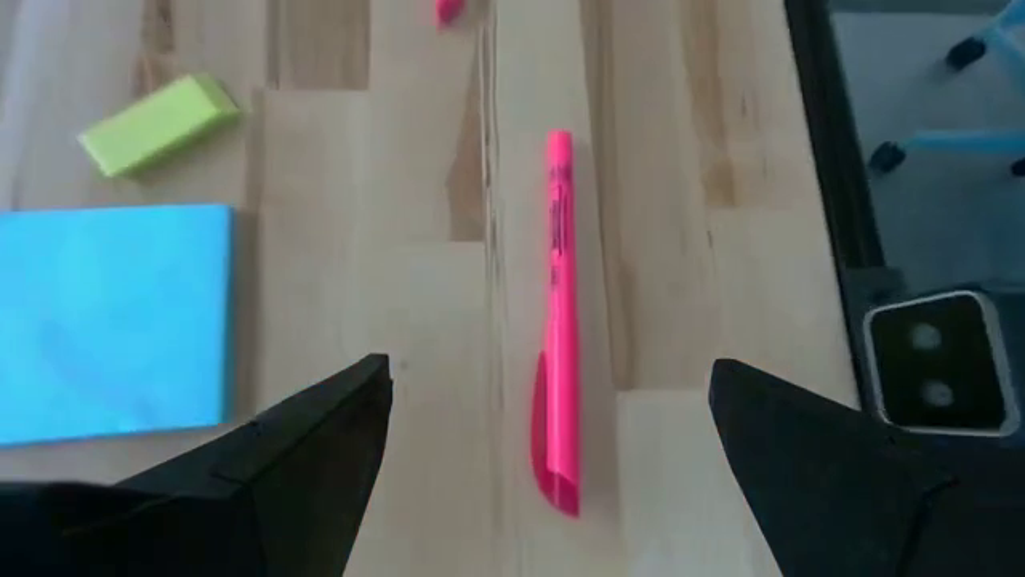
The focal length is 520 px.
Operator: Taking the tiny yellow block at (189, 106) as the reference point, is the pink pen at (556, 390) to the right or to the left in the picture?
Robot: Right
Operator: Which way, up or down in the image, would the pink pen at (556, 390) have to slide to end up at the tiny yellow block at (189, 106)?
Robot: Up
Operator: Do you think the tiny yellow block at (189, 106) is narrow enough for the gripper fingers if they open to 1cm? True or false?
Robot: False
